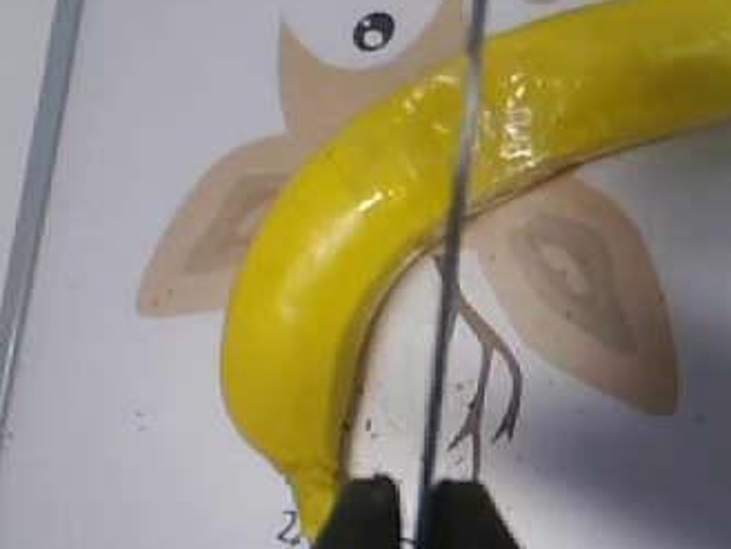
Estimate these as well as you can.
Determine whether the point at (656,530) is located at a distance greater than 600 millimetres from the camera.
Nope.
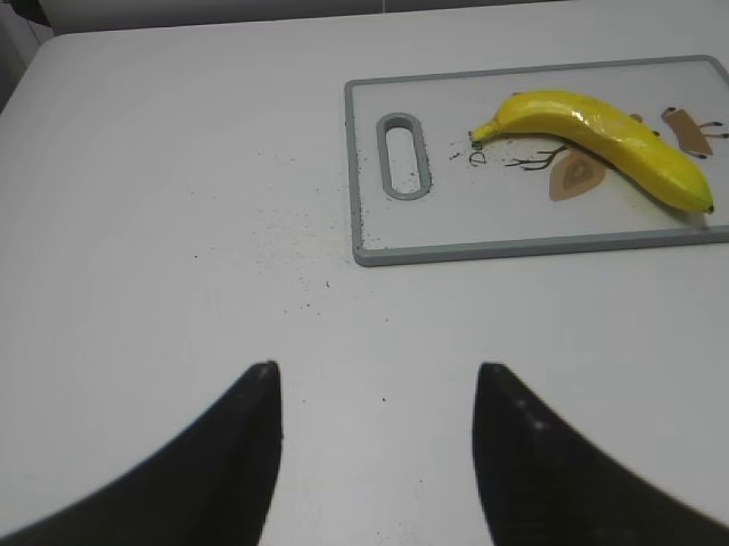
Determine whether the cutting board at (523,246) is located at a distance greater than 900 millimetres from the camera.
Nope.
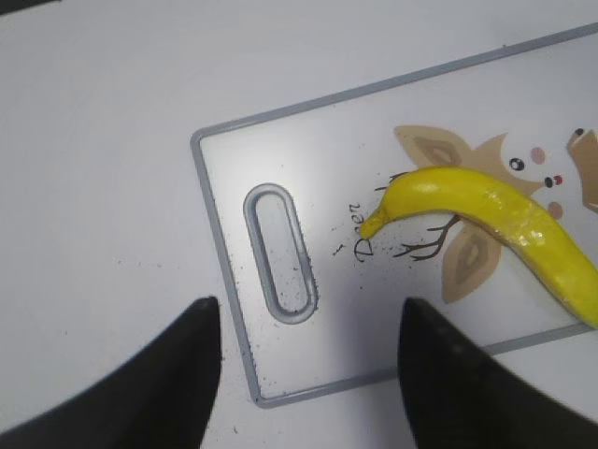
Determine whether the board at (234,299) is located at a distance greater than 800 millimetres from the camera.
Nope.
